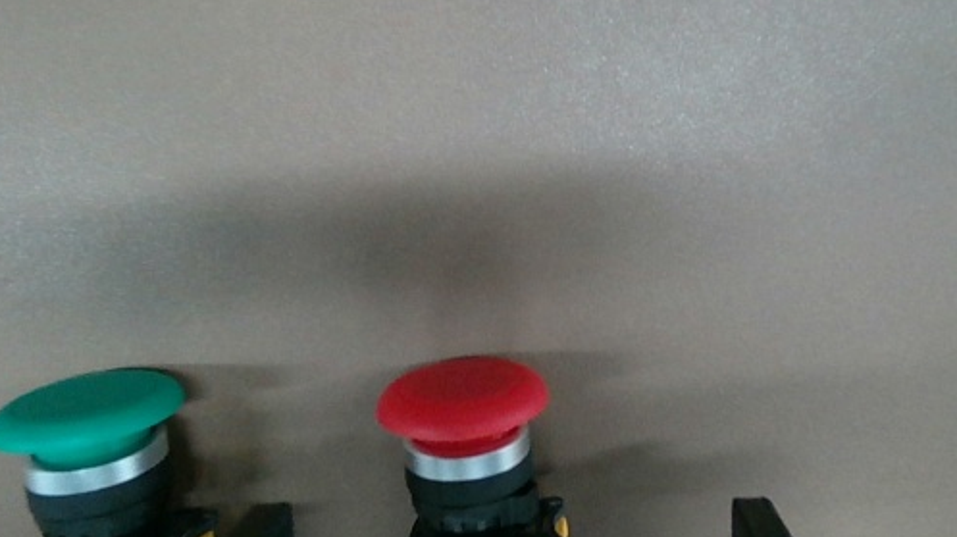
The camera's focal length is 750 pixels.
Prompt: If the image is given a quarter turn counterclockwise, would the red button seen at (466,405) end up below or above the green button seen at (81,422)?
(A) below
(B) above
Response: B

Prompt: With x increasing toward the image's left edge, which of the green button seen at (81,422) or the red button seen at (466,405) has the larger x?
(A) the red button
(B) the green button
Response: B

